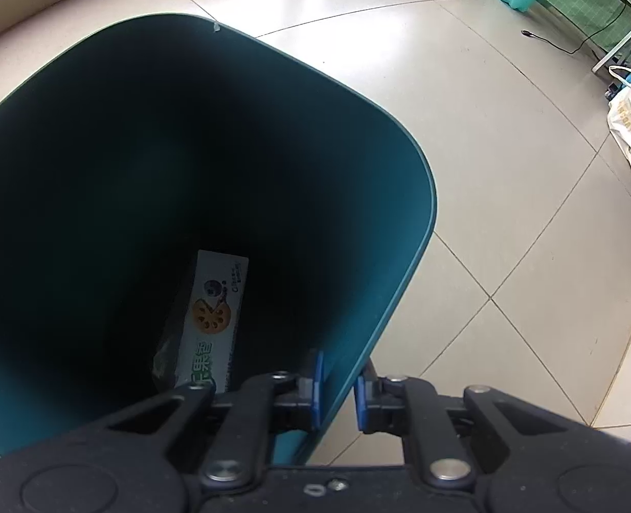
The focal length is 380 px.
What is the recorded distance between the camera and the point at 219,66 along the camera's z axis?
0.179 m

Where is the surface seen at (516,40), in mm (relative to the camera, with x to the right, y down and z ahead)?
(506, -570, 768)

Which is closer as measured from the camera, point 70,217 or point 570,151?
point 70,217

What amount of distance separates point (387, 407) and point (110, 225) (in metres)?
0.232

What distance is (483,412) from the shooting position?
0.225ft

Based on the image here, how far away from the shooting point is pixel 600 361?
0.439 meters

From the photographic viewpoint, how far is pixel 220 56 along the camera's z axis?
17.4 cm

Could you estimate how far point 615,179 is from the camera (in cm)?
63.2

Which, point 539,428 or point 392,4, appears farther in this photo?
point 392,4

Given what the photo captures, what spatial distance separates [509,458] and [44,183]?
0.237 metres

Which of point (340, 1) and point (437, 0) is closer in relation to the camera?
point (340, 1)

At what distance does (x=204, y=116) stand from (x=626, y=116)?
3.174 ft

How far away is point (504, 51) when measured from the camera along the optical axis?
720mm

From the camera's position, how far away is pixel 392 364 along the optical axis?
39.0cm

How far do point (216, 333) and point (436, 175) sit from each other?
36.6 centimetres

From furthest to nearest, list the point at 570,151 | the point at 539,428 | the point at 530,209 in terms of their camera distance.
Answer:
the point at 570,151 → the point at 530,209 → the point at 539,428

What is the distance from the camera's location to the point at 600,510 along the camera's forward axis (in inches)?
1.30

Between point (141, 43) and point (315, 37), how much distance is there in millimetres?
506

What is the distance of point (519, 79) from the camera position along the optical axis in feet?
2.231

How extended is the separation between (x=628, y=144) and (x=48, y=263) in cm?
107.5

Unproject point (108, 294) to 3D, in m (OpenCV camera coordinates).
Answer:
(-0.159, 0.028, 0.259)

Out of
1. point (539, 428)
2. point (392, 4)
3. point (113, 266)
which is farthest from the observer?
point (392, 4)

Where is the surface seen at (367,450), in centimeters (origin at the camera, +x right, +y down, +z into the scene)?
(5.0, 19.5, 34.4)
